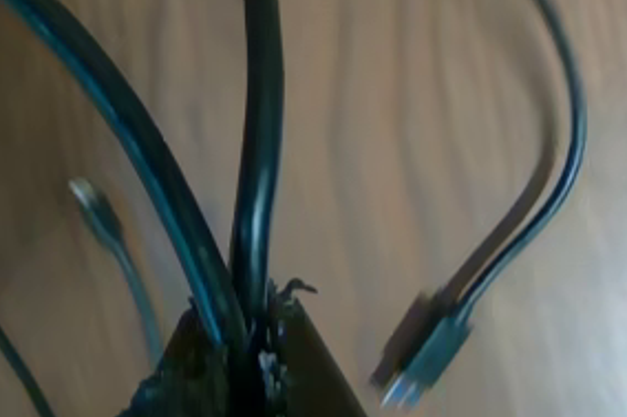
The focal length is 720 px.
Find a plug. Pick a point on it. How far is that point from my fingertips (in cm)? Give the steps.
Where the fingertips would meet: at (225, 374), depth ≈ 9.5 cm
Plug: at (433, 334), depth ≈ 25.7 cm
Forward = object depth − fingertip depth = 25.7 − 9.5 = 16.2 cm
Right of the fingertips ≈ 7.4 cm
Down from the fingertips ≈ 4.5 cm
Distance = √(forward² + right² + down²) = √(16.2² + 7.4² + 4.5²) = 18.4 cm
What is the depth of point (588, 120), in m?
0.246
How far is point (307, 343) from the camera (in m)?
0.082
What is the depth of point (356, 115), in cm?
27.1
